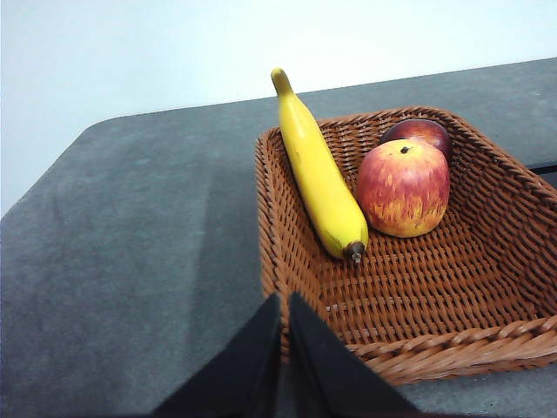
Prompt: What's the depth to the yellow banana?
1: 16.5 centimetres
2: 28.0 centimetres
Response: 2

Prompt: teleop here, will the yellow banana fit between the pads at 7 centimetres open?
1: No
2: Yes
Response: 2

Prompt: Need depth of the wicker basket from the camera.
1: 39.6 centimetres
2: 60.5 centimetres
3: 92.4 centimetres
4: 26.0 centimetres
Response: 4

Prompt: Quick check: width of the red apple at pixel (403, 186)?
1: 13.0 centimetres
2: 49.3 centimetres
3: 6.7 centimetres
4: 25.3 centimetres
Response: 3

